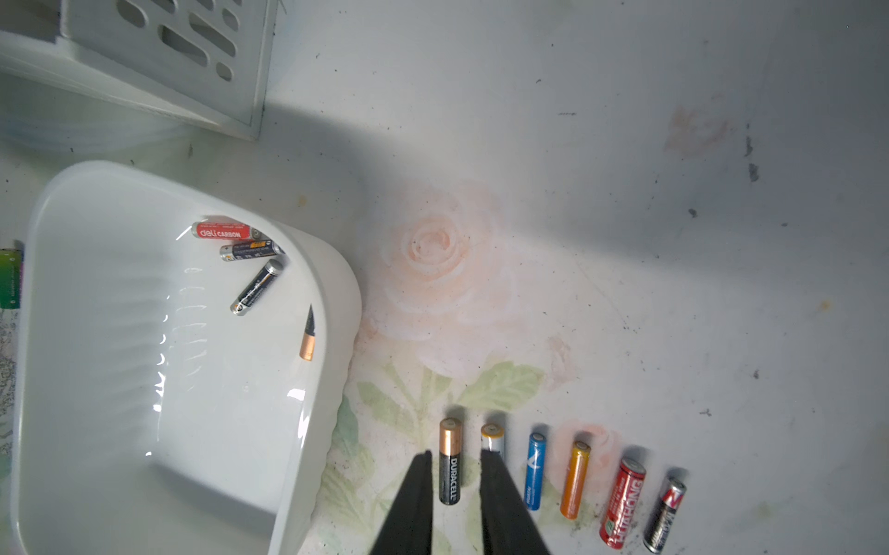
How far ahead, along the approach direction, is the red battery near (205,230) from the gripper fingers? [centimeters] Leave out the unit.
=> 13.1
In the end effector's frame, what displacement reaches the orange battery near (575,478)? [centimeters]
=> right by 7.6, then down by 9.2, then forward by 5.6
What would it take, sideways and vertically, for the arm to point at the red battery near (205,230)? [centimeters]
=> left by 15.7, then up by 2.8
